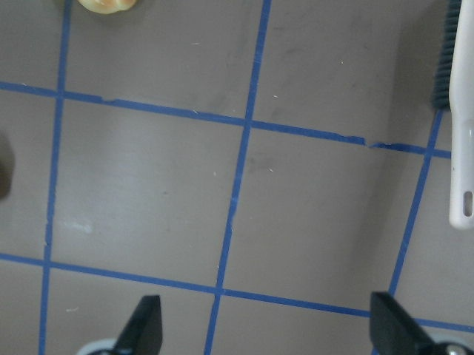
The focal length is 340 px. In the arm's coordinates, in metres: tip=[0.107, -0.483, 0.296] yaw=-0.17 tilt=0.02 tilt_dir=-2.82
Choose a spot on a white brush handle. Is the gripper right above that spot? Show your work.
White brush handle: at (461, 84)
Where the gripper would land: (252, 196)
Gap right in the picture: about 0.228 m
Gap up in the picture: about 0.130 m
Picture right, in the arm's axes = (cos(yaw), sin(yaw)) = (cos(-0.17), sin(-0.17)) = (0.986, -0.169)
Picture up, in the arm's axes = (-sin(yaw), cos(yaw)) = (0.169, 0.986)
Move = gap right * picture right + gap up * picture up = 0.228 * (0.986, -0.169) + 0.130 * (0.169, 0.986) = (0.247, 0.090) m
Target = tip + move = (0.107, -0.483) + (0.247, 0.090) = (0.354, -0.393) m
Distance to move = sqrt(0.247^2 + 0.090^2) = 0.263 m
Lined up (within 0.02 m)? 0.263 >= 0.02, so no
